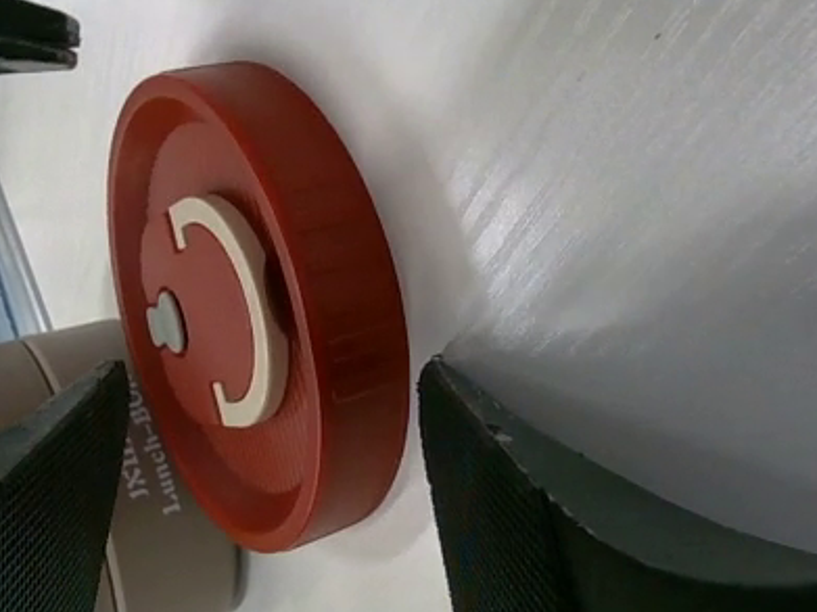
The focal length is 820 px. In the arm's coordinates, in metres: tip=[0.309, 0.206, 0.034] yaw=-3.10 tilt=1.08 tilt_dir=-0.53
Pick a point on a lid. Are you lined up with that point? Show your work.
Lid: pixel (314, 260)
Going straight down, the gripper lands at: (296, 367)
Offset right in the picture ≈ 0.000 m
Offset up in the picture ≈ 0.021 m
Picture right, in the arm's axes = (cos(yaw), sin(yaw)) = (cos(-3.10), sin(-3.10)) = (-0.999, -0.042)
Picture up, in the arm's axes = (-sin(yaw), cos(yaw)) = (0.042, -0.999)
Move = offset right × picture right + offset up × picture up = 0.000 × (-0.999, -0.042) + 0.021 × (0.042, -0.999) = (0.001, -0.021) m
Target = tip + move = (0.309, 0.206) + (0.001, -0.021) = (0.310, 0.185) m
Distance to move = √(0.001² + (-0.021)²) = 0.021 m
Lined up (within 0.02 m)? 0.021 ≥ 0.02, so no
